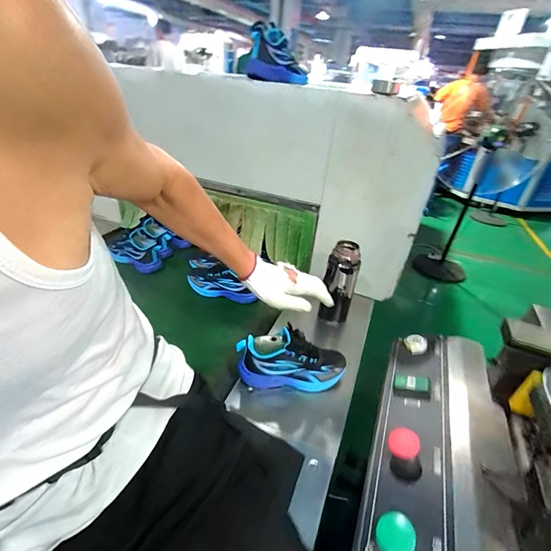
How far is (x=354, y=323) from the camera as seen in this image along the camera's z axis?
0.855 m

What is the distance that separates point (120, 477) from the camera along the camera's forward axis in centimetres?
37.3

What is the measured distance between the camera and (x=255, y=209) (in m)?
1.005

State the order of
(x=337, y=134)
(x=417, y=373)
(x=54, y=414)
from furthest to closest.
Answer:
1. (x=337, y=134)
2. (x=417, y=373)
3. (x=54, y=414)

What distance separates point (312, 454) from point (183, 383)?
28.0 cm

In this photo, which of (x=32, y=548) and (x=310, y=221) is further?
(x=310, y=221)

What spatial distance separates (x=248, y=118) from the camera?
904 millimetres

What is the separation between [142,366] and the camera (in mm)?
401

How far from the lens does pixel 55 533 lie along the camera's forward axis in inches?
13.26

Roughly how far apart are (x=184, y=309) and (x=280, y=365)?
393mm

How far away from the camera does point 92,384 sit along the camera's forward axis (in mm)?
313

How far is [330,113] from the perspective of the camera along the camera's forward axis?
768mm

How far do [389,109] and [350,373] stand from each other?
0.638 m

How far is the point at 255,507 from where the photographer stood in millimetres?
398

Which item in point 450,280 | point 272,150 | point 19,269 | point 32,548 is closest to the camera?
point 19,269

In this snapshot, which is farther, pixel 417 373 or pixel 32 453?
pixel 417 373

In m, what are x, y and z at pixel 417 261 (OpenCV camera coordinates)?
(1.109, -0.106, 2.410)

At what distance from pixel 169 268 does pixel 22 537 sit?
2.592 ft

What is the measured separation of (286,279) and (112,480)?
36.7 centimetres

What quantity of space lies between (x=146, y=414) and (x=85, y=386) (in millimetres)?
140

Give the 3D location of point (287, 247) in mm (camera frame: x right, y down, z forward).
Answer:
(39, -94, 1024)

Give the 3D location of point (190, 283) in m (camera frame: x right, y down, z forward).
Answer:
(-0.268, 0.024, 0.976)

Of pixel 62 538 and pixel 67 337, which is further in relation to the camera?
pixel 62 538
